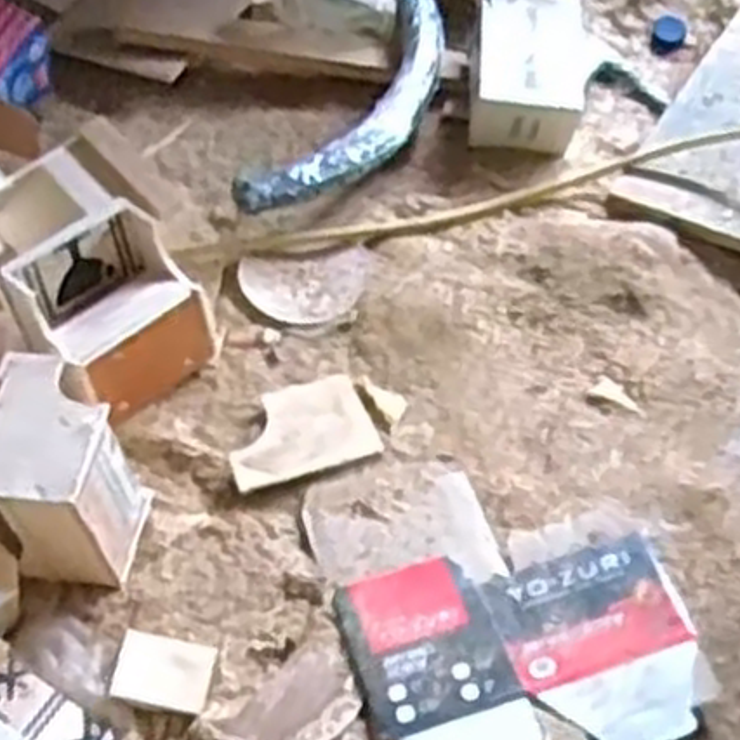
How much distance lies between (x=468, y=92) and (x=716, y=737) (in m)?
0.591

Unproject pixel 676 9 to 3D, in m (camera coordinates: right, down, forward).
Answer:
(0.297, -0.349, 1.242)

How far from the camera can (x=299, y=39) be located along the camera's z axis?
45.42 inches

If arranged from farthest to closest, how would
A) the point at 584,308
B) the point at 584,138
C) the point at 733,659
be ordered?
1. the point at 584,138
2. the point at 584,308
3. the point at 733,659

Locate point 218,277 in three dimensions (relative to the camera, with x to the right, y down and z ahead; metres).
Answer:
(-0.115, -0.071, 0.991)

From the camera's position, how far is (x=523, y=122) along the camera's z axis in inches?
42.02

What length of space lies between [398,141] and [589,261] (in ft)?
0.611

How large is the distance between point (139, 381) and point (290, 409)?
10.3cm

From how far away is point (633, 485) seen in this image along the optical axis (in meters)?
0.867

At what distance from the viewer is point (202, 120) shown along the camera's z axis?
1.090 meters

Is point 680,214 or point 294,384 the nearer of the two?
point 294,384

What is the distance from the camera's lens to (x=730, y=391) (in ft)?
2.996

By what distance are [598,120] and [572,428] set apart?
35.4 centimetres

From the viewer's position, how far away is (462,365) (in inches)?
36.63

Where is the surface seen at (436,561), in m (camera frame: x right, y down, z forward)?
(0.043, 0.122, 0.824)

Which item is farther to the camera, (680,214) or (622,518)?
(680,214)

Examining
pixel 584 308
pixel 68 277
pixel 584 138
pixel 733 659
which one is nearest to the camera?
pixel 733 659

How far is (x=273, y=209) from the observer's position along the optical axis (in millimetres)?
1007

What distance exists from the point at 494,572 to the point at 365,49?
1.779 ft

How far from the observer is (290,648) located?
793 millimetres

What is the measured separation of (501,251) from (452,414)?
0.162 m

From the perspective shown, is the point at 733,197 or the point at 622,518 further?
the point at 733,197

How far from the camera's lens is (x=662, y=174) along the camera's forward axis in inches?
41.33
